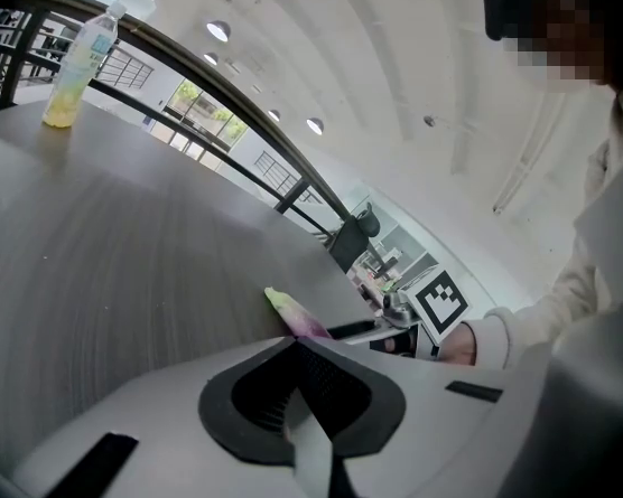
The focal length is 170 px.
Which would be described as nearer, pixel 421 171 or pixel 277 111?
pixel 421 171

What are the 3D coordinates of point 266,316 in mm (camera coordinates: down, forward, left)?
(92, 215, 61)

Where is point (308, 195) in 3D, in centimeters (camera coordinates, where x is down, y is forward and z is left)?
(-166.3, 506.9, 7.3)

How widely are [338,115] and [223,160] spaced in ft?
17.951

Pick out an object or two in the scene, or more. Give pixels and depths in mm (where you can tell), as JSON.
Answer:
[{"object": "eggplant", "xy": [293, 312], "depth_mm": 228}, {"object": "bottle", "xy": [73, 66]}]

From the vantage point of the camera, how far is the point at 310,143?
207.69 inches

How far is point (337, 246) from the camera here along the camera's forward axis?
108.8 centimetres

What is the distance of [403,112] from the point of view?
281.4 cm

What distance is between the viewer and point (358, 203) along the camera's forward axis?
4.813 m

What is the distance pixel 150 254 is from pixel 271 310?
0.566 ft

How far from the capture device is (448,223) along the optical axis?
2857 mm

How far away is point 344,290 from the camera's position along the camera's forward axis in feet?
2.105

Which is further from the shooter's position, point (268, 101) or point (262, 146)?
point (262, 146)

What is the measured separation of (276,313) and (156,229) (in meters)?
0.199

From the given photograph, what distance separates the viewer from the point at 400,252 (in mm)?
4622

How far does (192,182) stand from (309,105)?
256.68 inches

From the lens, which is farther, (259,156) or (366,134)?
(259,156)

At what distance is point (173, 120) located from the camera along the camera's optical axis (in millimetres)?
384
